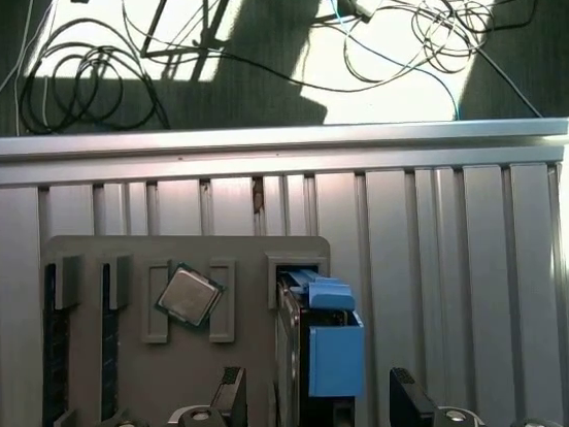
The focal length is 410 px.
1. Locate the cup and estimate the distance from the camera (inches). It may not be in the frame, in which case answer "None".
None
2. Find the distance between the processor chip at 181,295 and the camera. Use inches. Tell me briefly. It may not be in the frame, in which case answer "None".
I'd say 11.3 in.
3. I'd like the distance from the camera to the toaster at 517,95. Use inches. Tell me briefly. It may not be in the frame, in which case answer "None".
None
